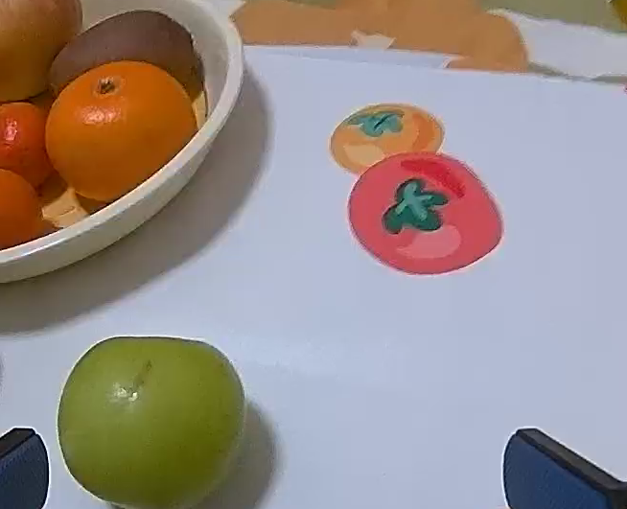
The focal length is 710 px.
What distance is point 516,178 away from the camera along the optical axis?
0.280 m

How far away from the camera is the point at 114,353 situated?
0.601 feet

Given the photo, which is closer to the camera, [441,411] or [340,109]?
[441,411]

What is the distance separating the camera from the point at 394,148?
0.294 m

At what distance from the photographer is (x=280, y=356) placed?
9.22 inches

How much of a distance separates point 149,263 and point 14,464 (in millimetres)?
158

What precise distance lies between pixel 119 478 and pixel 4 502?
7.1 centimetres

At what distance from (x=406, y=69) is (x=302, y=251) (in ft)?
0.404

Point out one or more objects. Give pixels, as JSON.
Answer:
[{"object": "fruit-filled bowl", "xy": [202, 128]}]

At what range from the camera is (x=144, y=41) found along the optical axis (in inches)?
11.58

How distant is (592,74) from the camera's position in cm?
58.6

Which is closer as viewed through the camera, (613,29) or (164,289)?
(164,289)

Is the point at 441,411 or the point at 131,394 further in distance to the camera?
the point at 441,411

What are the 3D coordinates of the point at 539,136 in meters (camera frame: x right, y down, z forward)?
(0.097, -0.051, 0.295)

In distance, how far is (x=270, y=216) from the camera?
27.5cm

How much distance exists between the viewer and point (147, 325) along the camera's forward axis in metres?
0.245

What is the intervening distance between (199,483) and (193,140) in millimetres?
127

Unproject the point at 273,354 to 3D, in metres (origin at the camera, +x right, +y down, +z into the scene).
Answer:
(-0.013, 0.033, 0.235)
